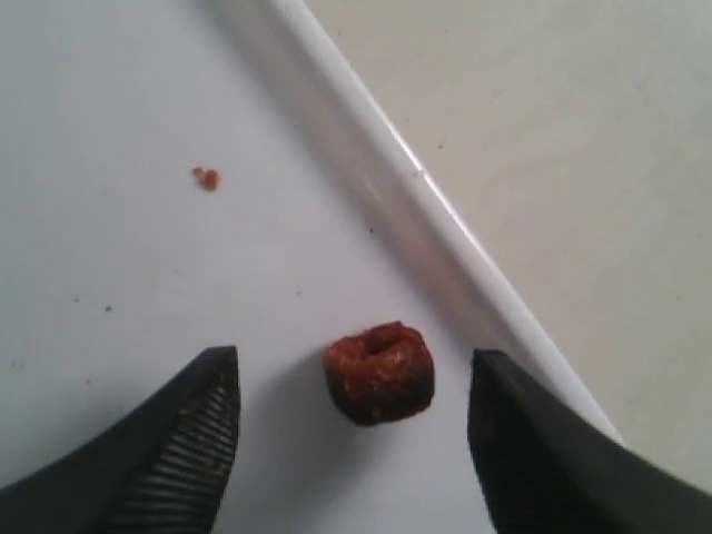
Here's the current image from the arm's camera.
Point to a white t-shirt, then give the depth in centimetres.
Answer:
No white t-shirt in view, so I can't say.
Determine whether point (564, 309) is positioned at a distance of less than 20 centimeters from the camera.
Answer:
yep
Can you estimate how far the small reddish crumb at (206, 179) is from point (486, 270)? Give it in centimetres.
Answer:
approx 7.6 centimeters
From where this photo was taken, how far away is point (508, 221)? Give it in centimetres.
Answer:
It's 14.5 centimeters away.
